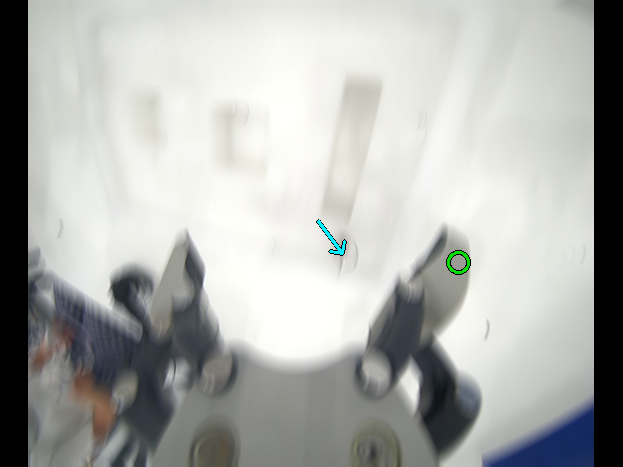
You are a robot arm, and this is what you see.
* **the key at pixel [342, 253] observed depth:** 17.6cm
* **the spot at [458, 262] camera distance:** 8.5cm
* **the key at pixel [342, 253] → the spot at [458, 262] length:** 9.7cm
